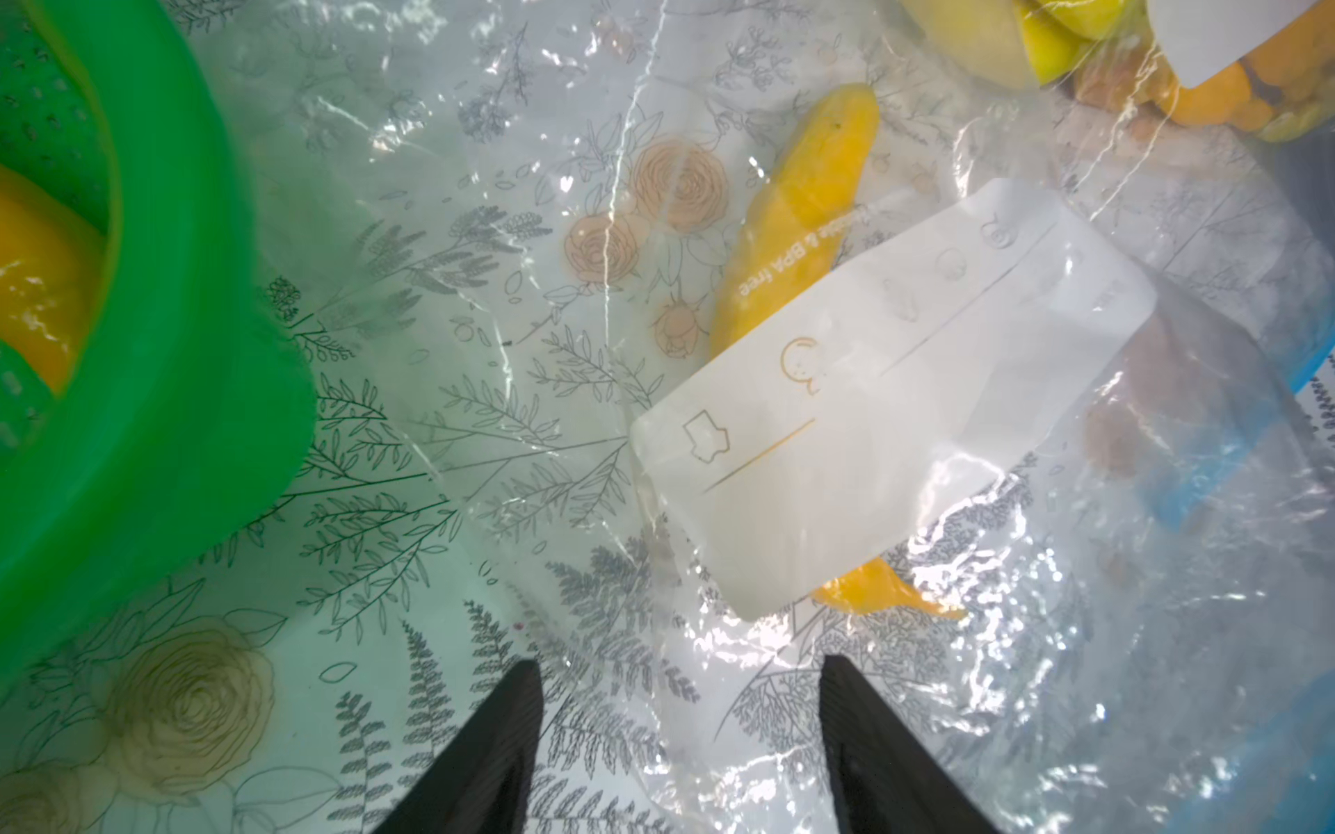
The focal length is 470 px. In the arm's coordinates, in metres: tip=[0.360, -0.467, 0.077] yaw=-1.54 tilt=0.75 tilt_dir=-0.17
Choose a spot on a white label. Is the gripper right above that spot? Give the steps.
White label: at (799, 412)
Going straight down, the gripper lands at: (643, 630)
Offset right in the picture ≈ 0.029 m
Offset up in the picture ≈ 0.052 m
Picture right, in the arm's axes = (cos(yaw), sin(yaw)) = (cos(-1.54), sin(-1.54)) = (0.031, -1.000)
Picture up, in the arm's axes = (-sin(yaw), cos(yaw)) = (1.000, 0.031)
Move = offset right * picture right + offset up * picture up = 0.029 * (0.031, -1.000) + 0.052 * (1.000, 0.031) = (0.053, -0.027) m
Target = tip + move = (0.360, -0.467) + (0.053, -0.027) = (0.413, -0.494) m
Distance to move = sqrt(0.053^2 + (-0.027)^2) = 0.059 m
Lined up (within 0.02 m)? 0.059 >= 0.02, so no
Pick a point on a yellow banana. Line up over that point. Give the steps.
Yellow banana: at (808, 195)
Going straight down, the gripper lands at: (643, 630)
Offset right in the picture ≈ 0.052 m
Offset up in the picture ≈ 0.133 m
Picture right, in the arm's axes = (cos(yaw), sin(yaw)) = (cos(-1.54), sin(-1.54)) = (0.031, -1.000)
Picture up, in the arm's axes = (-sin(yaw), cos(yaw)) = (1.000, 0.031)
Move = offset right * picture right + offset up * picture up = 0.052 * (0.031, -1.000) + 0.133 * (1.000, 0.031) = (0.135, -0.048) m
Target = tip + move = (0.360, -0.467) + (0.135, -0.048) = (0.495, -0.515) m
Distance to move = sqrt(0.135^2 + (-0.048)^2) = 0.143 m
Already lined up (within 0.02 m)? 0.143 >= 0.02, so no
